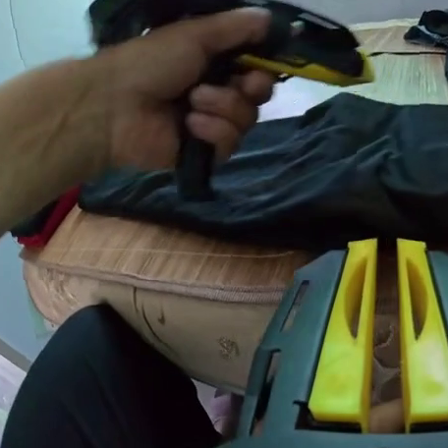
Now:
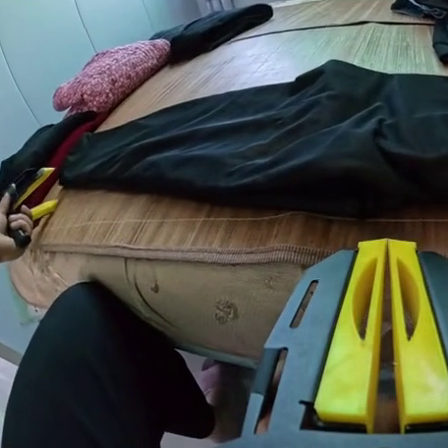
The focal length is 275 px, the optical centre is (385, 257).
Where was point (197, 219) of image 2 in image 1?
[203, 254]
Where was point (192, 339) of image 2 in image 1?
[197, 371]
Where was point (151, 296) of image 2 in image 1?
[158, 326]
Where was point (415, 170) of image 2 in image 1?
[420, 207]
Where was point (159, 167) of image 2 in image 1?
[168, 199]
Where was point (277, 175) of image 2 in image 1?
[279, 213]
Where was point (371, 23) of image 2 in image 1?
[384, 54]
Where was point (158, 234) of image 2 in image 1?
[166, 266]
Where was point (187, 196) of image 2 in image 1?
[195, 230]
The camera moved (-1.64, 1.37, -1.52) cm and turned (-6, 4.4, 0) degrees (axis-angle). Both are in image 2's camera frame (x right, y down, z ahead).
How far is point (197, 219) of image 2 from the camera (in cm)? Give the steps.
Same point in image 1: (203, 254)
Lens distortion: too large to triangulate
Depth ≈ 30.7 cm
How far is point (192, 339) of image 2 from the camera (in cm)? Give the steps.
Same point in image 1: (197, 371)
Lens distortion: too large to triangulate
Depth ≈ 36.0 cm
